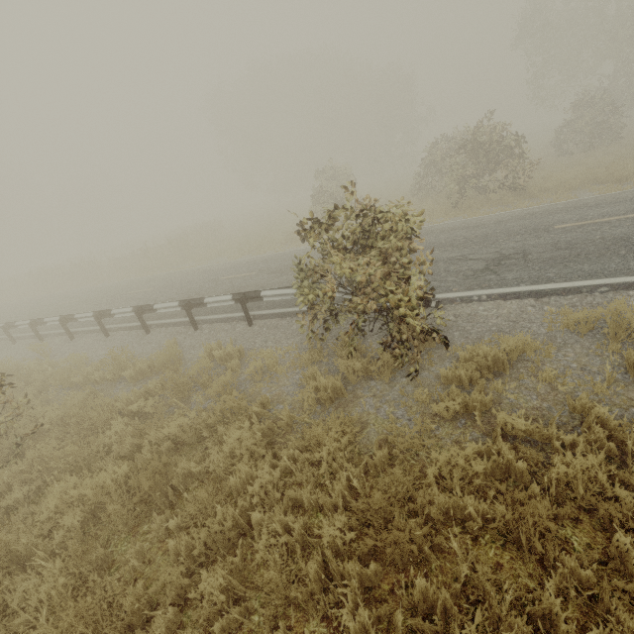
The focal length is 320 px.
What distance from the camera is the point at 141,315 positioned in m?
9.95

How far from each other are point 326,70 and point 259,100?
936cm

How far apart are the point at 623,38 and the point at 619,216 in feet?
85.0

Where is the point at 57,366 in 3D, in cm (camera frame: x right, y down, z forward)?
(-789, 149, 966)

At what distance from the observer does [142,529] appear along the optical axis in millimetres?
4008

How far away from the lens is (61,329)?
13.0 meters

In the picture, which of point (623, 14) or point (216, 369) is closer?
point (216, 369)

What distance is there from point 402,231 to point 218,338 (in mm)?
5661

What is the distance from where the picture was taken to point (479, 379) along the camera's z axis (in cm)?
454

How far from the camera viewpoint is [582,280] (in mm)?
6035

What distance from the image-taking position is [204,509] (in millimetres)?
3648

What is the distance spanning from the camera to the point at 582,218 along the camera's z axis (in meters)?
8.81

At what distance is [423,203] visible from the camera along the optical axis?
1777 cm

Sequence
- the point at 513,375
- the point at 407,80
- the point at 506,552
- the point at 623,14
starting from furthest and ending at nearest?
the point at 407,80, the point at 623,14, the point at 513,375, the point at 506,552

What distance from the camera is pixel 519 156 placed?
13594 mm

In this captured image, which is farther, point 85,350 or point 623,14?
point 623,14

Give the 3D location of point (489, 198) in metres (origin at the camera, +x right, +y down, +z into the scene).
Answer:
(8.24, -5.64, 15.10)

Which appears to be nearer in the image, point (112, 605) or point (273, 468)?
point (112, 605)

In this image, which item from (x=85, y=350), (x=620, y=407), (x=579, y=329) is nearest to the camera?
(x=620, y=407)
